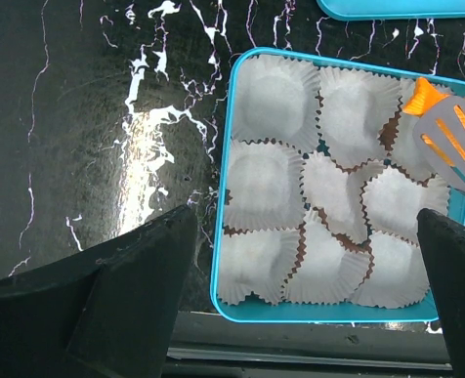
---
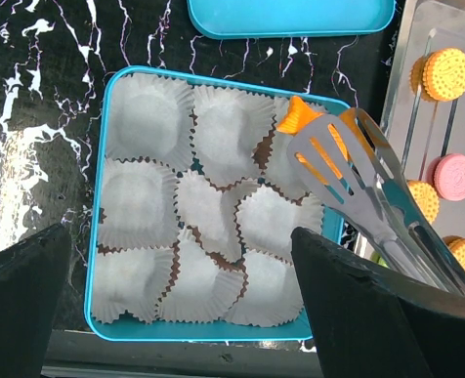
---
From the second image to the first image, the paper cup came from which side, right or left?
left
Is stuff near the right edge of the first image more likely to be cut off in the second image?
no
